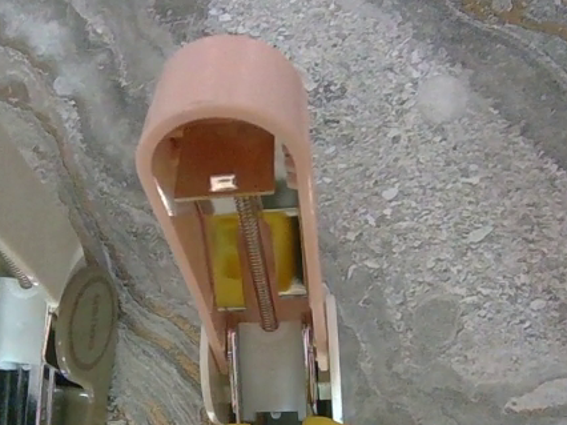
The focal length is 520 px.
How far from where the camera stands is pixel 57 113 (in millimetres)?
140

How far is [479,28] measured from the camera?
13.3 cm

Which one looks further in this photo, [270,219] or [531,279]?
[531,279]

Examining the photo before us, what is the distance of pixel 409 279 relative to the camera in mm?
123

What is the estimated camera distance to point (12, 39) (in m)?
0.146

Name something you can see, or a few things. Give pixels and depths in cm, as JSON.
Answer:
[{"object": "stapler", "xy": [232, 173], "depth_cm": 6.8}]

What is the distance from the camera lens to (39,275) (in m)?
0.096

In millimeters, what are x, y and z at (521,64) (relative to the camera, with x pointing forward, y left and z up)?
(130, -58, 36)

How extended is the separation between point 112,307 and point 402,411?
72 millimetres

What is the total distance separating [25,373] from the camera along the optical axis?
10.7 centimetres

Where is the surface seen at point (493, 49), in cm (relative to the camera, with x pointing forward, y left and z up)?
(13.2, -5.1, 4.0)

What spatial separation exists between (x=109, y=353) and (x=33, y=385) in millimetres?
19

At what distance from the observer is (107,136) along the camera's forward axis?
0.137 m

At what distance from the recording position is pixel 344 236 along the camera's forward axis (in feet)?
0.414

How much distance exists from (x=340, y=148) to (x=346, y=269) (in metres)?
0.030

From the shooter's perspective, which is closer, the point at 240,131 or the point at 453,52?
the point at 240,131

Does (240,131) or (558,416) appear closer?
(240,131)

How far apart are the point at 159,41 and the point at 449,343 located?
0.106m
